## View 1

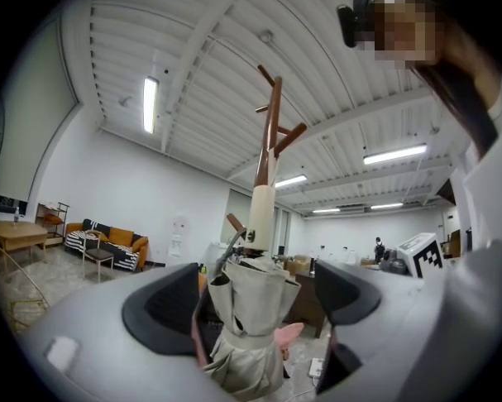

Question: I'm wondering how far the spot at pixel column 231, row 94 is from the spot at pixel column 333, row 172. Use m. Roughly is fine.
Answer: 2.7 m.

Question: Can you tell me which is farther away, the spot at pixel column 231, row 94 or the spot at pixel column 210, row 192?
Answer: The spot at pixel column 210, row 192.

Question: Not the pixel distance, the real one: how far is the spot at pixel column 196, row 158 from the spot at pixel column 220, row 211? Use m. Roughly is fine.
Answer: 1.6 m.

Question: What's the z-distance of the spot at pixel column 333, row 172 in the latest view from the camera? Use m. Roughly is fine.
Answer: 2.6 m.

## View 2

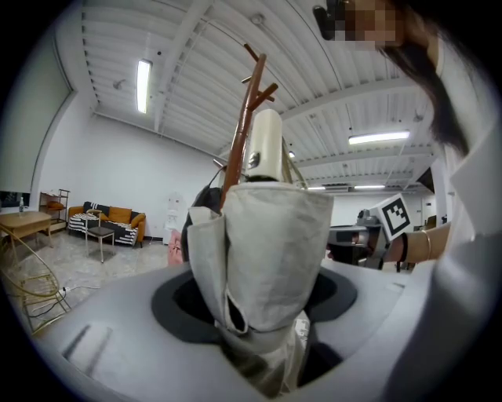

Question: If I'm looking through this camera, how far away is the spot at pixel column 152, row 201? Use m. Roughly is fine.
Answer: 2.3 m.

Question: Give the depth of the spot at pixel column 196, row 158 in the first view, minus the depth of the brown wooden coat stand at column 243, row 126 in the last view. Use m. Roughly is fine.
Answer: 2.8 m.

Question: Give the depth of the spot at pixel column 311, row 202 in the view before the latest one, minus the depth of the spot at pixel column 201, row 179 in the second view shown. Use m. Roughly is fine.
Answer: 1.6 m.

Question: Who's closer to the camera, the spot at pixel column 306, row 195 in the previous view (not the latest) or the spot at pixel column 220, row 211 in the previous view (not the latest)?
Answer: The spot at pixel column 220, row 211 in the previous view (not the latest).

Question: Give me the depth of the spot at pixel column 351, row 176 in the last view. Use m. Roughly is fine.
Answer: 3.6 m.

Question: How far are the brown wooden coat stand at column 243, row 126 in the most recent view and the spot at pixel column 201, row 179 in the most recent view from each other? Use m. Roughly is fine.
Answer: 3.3 m.

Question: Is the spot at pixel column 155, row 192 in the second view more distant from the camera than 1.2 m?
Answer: Yes.

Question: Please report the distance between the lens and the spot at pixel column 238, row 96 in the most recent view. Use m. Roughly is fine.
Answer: 1.5 m.

